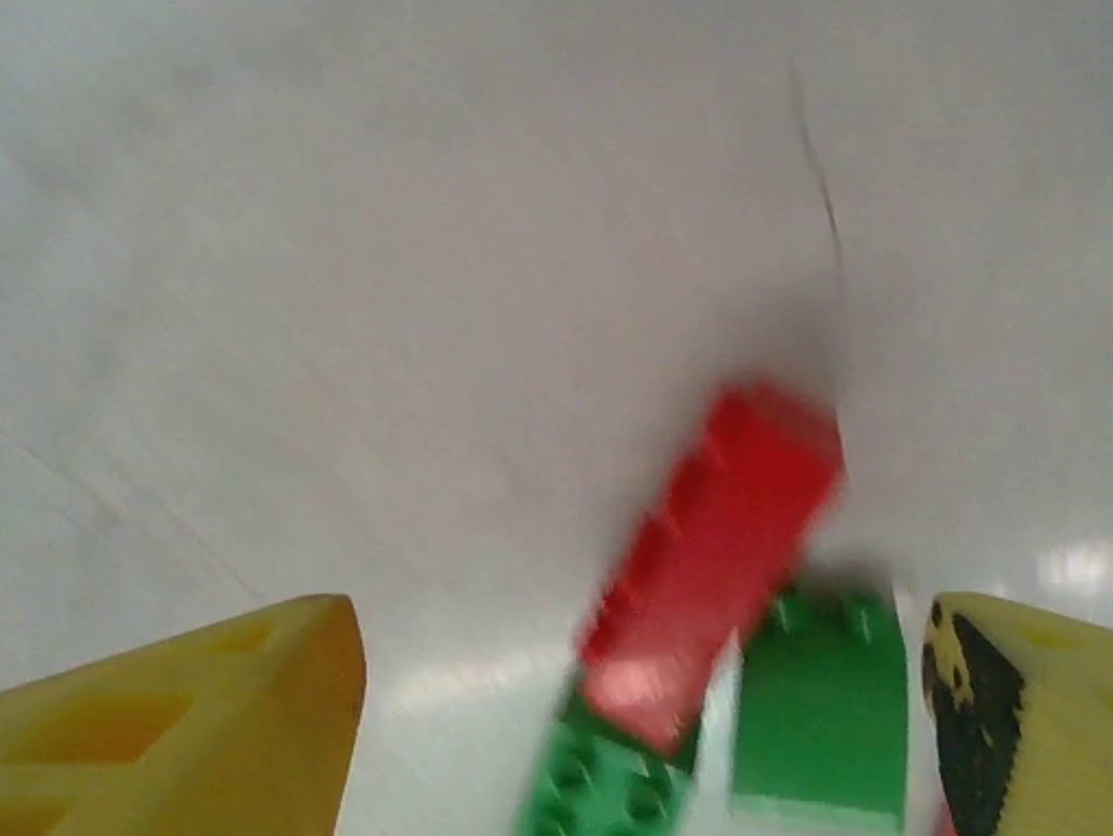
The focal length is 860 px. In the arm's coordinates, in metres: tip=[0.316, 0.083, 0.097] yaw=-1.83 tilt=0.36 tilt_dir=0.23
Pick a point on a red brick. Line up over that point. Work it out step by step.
Red brick: pixel (714, 562)
Going straight down, the gripper lands at: (697, 464)
Error right in the image ≈ 0.003 m
Error up in the image ≈ -0.017 m
Image right, in the arm's axes = (cos(yaw), sin(yaw)) = (cos(-1.83), sin(-1.83)) = (-0.256, -0.967)
Image up, in the arm's axes = (-sin(yaw), cos(yaw)) = (0.967, -0.256)
Move = error right * image right + error up * image up = 0.003 * (-0.256, -0.967) + (-0.017) * (0.967, -0.256) = (-0.017, 0.001) m
Target = tip + move = (0.316, 0.083) + (-0.017, 0.001) = (0.299, 0.084) m
Length of the move = sqrt((-0.017)^2 + 0.001^2) = 0.017 m
Lined up already (within 0.02 m)? 0.017 < 0.02, so yes
